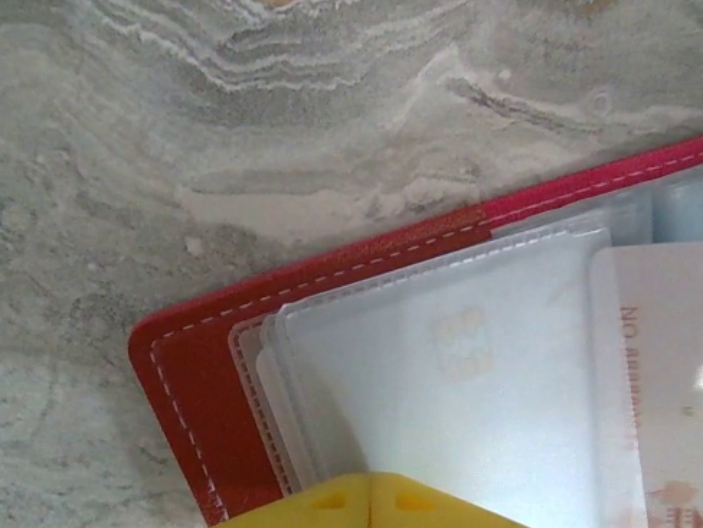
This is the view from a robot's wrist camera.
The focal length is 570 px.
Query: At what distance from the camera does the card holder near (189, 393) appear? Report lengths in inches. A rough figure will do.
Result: About 3 in.
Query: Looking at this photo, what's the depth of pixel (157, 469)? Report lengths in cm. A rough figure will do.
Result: About 9 cm.
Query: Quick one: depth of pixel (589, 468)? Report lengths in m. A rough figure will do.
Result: Somewhere near 0.10 m.
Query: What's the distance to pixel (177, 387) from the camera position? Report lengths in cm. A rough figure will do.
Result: Its depth is about 9 cm.
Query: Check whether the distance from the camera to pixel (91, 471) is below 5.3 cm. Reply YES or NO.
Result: NO
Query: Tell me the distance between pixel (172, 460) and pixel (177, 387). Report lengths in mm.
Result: Estimated: 16 mm.
